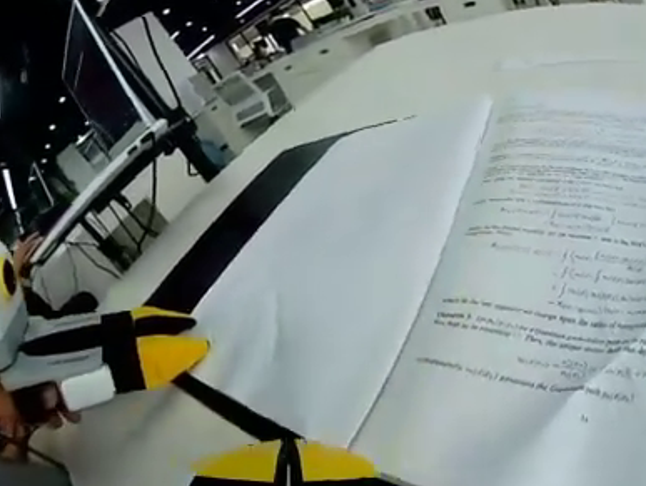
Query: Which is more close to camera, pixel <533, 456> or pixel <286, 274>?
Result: Pixel <533, 456>
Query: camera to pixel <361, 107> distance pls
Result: Approx. 0.466 meters
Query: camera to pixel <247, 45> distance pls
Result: Approx. 5.000 meters
